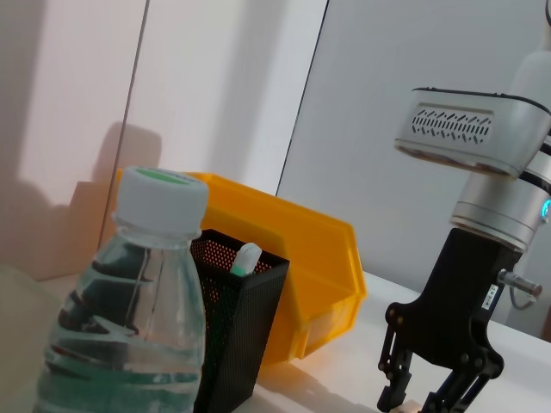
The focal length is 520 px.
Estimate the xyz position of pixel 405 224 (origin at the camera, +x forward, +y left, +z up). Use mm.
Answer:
(817, -210, -25)

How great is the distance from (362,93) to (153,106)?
15.61 inches

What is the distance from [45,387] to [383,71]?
72.5 centimetres

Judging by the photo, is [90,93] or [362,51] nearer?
[90,93]

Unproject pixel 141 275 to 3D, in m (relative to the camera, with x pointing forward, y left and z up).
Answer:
(0.187, 0.046, -0.024)

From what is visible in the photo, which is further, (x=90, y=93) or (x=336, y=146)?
(x=336, y=146)

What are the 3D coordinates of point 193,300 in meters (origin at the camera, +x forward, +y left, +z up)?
(0.199, 0.029, -0.035)

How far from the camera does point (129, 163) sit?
0.539 m

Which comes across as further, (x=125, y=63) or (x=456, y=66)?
(x=456, y=66)

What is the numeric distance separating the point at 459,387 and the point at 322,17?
63.5cm

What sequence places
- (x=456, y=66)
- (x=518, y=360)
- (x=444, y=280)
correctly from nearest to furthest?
(x=444, y=280) → (x=518, y=360) → (x=456, y=66)

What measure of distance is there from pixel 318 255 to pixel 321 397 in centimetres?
14.1

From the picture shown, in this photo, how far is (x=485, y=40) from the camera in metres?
0.753

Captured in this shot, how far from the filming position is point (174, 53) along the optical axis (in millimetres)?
541

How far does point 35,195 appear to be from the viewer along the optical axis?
45.1 cm

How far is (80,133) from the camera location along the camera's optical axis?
1.540 ft

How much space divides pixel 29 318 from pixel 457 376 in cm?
28.1

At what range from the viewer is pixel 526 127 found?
30.8 cm

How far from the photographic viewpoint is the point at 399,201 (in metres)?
0.818

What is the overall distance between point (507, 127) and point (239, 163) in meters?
0.471

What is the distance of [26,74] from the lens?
15.88 inches

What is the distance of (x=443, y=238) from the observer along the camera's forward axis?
79.7 centimetres

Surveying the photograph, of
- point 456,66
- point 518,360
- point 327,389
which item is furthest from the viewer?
point 456,66
